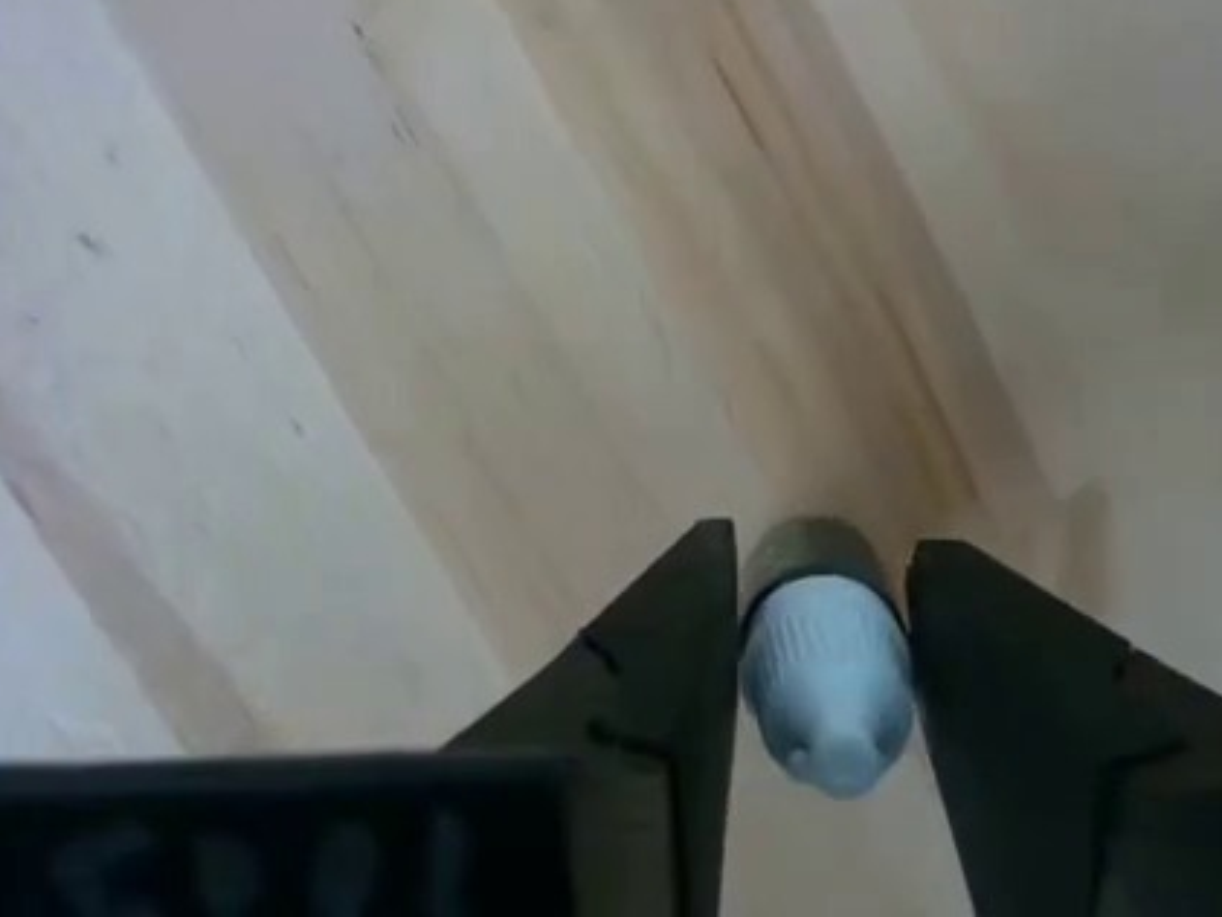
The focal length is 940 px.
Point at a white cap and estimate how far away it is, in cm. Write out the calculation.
Position in the image: (828, 645)
Edges: (825, 576), (825, 790)
Span in the image = 790 - 576 = 214 px
True span: about 2.1 cm
Distance from the camera = focal length * true span / span in the image = 940 * 2.1 / 214 = 9.2 cm
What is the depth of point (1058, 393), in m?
0.126
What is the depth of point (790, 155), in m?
0.121
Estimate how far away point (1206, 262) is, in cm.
12.3
